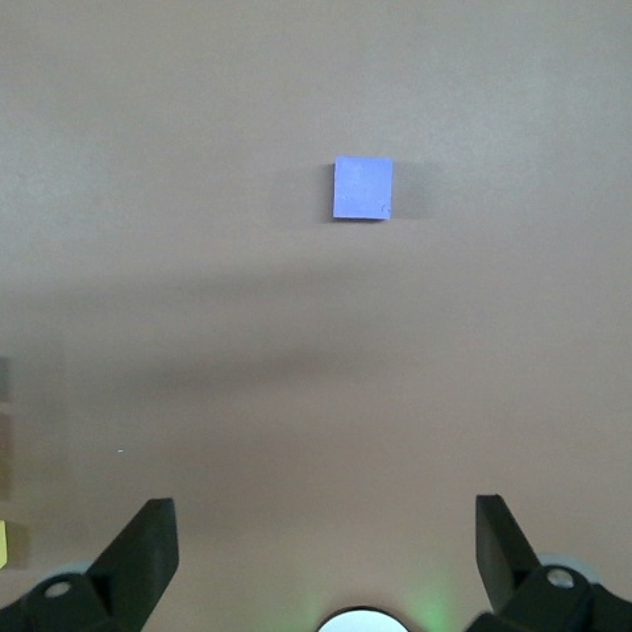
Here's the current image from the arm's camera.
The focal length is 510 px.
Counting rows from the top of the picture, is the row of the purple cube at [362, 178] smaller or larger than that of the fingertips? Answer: The row number is smaller for the purple cube at [362, 178].
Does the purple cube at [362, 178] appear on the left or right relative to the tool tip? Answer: Right, as far as I can tell.
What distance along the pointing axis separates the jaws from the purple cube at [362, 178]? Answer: 38.3cm ahead.
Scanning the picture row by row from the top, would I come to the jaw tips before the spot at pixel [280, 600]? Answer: Yes.
